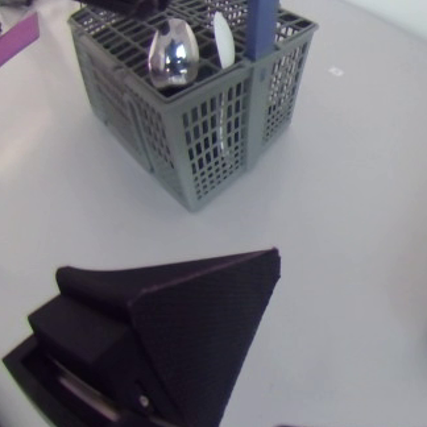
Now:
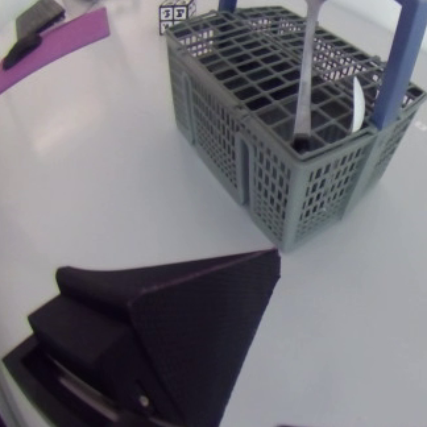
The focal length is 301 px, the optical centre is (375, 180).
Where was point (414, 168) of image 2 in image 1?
[329, 113]
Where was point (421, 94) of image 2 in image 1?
[308, 25]
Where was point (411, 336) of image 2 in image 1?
[332, 290]
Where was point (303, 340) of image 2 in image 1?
hidden
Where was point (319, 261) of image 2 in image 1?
[226, 219]
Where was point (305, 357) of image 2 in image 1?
hidden
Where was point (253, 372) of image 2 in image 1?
hidden
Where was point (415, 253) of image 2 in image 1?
[331, 199]
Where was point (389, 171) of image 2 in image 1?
[301, 119]
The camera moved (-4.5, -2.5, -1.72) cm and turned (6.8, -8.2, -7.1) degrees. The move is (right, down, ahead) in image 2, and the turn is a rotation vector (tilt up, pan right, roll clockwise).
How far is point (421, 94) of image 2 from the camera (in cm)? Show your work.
In image 1: (308, 25)
Lens distortion: too large to triangulate
Depth ≈ 24.8 cm
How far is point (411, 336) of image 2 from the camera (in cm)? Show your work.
In image 1: (332, 290)
Lens distortion: too large to triangulate
Depth ≈ 22.9 cm
